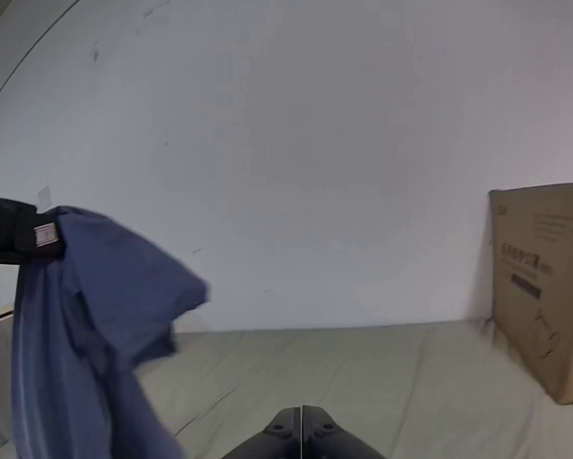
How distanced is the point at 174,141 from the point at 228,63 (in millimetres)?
448

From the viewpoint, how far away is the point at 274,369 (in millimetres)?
847

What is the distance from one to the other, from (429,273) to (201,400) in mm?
925

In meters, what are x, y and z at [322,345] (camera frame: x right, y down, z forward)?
(0.128, 0.411, 0.979)

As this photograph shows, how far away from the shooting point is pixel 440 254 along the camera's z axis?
1.018 metres

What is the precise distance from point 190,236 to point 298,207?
1.769 feet

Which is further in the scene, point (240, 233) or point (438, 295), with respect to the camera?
point (240, 233)

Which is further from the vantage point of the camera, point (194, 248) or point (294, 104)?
point (194, 248)

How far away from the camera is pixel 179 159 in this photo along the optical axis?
1335mm

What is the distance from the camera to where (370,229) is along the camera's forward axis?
1.096 metres

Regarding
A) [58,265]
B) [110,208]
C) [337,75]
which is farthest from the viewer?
[110,208]

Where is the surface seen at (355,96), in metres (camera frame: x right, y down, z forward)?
(0.260, -0.535, 1.077)

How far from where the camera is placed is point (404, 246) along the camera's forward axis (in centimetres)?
105.9

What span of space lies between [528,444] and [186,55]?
188.1 cm

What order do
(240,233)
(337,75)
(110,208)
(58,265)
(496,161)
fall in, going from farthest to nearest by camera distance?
(110,208), (240,233), (337,75), (496,161), (58,265)

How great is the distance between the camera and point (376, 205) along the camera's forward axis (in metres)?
1.085

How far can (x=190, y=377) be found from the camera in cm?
85.9

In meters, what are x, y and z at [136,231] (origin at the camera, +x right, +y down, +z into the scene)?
(-0.801, -0.020, 1.448)

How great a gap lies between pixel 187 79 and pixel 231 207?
698 mm

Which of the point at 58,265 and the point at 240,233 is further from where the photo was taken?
the point at 240,233

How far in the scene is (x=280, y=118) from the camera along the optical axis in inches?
46.20

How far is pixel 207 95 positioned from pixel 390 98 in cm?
79.4

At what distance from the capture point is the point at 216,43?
1238 mm
